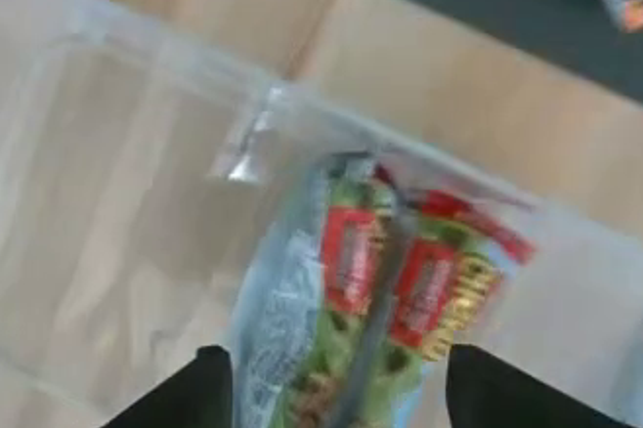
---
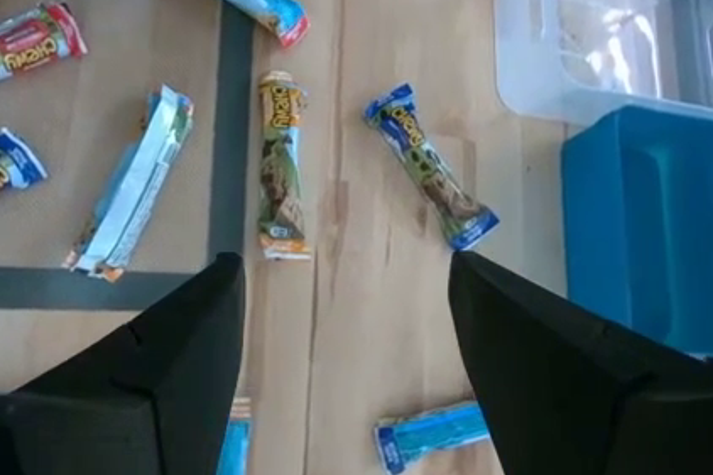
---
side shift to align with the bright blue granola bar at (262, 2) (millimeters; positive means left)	+43
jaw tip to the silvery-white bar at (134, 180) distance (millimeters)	262
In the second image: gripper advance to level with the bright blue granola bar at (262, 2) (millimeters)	316
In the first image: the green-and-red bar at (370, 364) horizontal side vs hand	right
